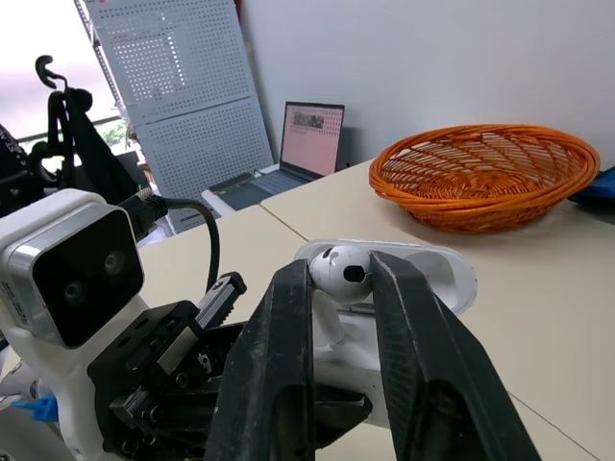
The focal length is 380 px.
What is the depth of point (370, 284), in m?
0.094
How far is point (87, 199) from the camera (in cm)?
14.1
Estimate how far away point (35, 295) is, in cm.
11.6
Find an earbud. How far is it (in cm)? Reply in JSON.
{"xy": [340, 269], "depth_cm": 9.3}
